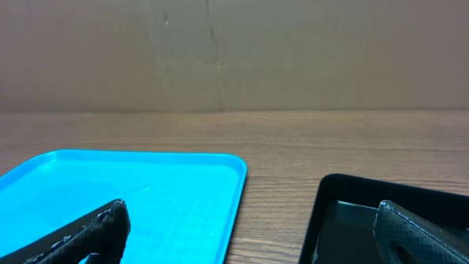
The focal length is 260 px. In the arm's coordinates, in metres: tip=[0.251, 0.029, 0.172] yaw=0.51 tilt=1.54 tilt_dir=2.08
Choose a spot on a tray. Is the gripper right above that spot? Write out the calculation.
Tray: pixel (179, 188)
Spot straight below the gripper: below the image
Error right in the image: about -0.123 m
Error up in the image: about 0.235 m
Image right, in the arm's axes = (cos(yaw), sin(yaw)) = (cos(0.51), sin(0.51)) = (0.873, 0.488)
Image up, in the arm's axes = (-sin(yaw), cos(yaw)) = (-0.488, 0.873)
Move = error right * image right + error up * image up = -0.123 * (0.873, 0.488) + 0.235 * (-0.488, 0.873) = (-0.222, 0.145) m
New position = tip + move = (0.251, 0.029) + (-0.222, 0.145) = (0.029, 0.174) m
Distance to move = sqrt((-0.222)^2 + 0.145^2) = 0.265 m
Lined up (within 0.02 m)? 0.265 >= 0.02, so no
